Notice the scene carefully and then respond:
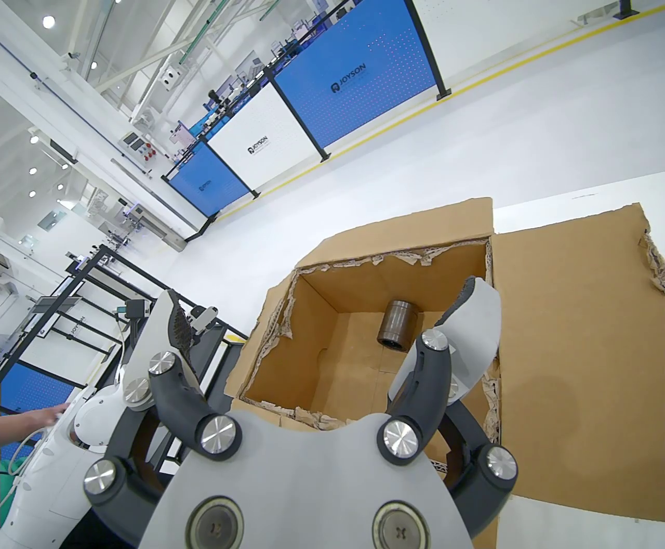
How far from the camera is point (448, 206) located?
35.6 cm

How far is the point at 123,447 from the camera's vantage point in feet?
0.22

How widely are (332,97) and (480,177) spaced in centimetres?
189.0

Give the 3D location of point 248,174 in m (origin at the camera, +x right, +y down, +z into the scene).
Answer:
(-1.057, -1.364, 3.731)

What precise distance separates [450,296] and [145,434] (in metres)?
0.39

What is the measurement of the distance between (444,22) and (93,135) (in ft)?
14.29

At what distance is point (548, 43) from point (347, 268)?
2951mm

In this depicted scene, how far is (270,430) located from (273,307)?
0.39 m

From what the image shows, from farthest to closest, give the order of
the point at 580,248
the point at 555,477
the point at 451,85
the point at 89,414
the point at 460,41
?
1. the point at 451,85
2. the point at 460,41
3. the point at 89,414
4. the point at 580,248
5. the point at 555,477

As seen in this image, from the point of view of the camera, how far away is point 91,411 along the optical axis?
0.34 meters

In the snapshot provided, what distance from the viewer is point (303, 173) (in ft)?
11.10

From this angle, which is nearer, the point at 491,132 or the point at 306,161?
the point at 491,132

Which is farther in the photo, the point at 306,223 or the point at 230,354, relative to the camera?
the point at 306,223

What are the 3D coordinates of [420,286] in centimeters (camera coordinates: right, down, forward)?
(15.3, 3.0, 37.4)

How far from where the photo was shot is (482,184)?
4.548ft

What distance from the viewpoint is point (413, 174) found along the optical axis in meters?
1.86

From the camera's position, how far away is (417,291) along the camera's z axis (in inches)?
15.34

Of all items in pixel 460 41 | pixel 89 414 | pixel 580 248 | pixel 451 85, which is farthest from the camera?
pixel 451 85

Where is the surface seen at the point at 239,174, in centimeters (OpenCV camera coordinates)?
(-120.2, -138.0, 377.2)

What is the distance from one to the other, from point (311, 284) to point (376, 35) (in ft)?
8.76

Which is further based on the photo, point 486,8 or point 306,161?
point 306,161

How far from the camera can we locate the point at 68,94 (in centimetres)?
293.1

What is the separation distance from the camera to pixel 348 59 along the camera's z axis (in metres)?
2.27
